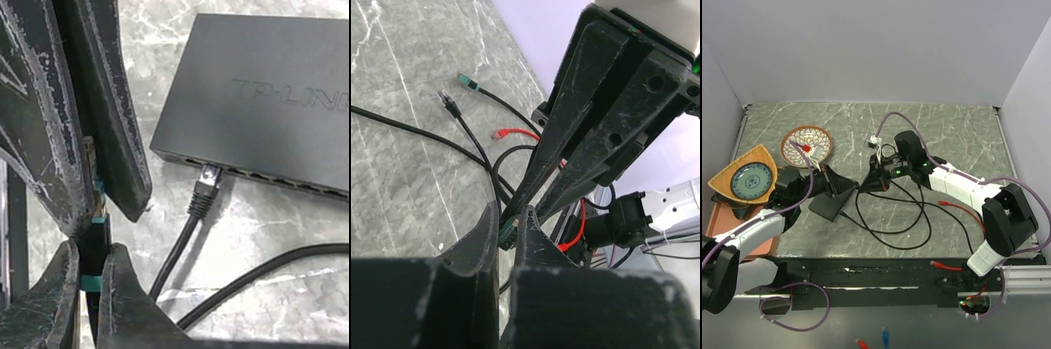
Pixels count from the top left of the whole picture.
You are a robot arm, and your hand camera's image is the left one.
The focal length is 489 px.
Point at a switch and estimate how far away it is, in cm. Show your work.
Location: (313, 109)
Opposite edges: (290, 184), (329, 19)
Apparent size = sqrt((329 - 290)^2 + (184 - 19)^2) = 170 px
Actual size: about 10.1 cm
Distance from the camera = focal length * actual size / apparent size = 489 * 10.1 / 170 = 29.1 cm
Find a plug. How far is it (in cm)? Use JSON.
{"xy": [97, 228], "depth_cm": 13.1}
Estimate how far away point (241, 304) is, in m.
0.29
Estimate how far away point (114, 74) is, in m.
0.13
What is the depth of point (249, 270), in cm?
29.2
